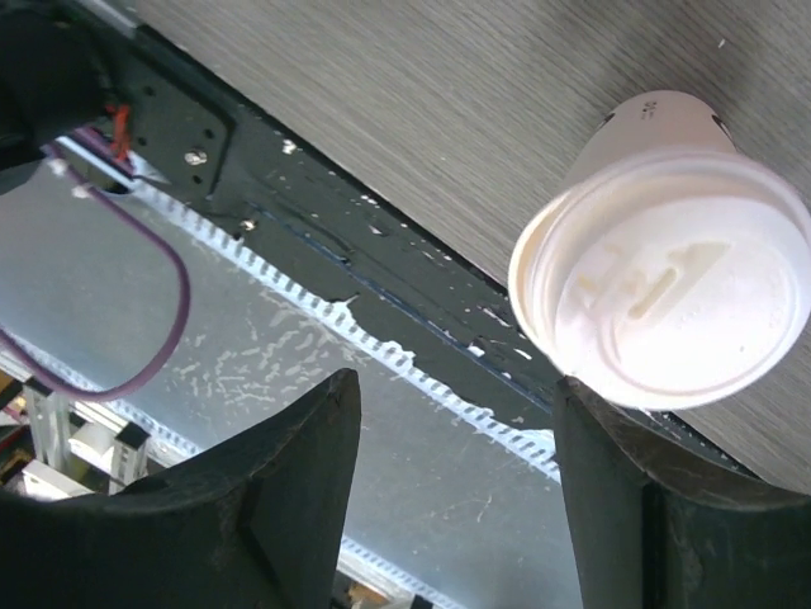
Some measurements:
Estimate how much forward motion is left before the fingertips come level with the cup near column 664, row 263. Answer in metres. Approximately 0.029 metres.
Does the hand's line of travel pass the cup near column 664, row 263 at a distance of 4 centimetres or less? Nope.
